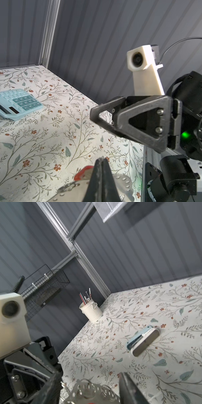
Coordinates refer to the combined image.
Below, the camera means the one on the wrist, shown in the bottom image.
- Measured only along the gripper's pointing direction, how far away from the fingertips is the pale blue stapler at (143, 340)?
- 23.6 cm
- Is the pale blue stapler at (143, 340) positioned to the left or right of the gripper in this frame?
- right
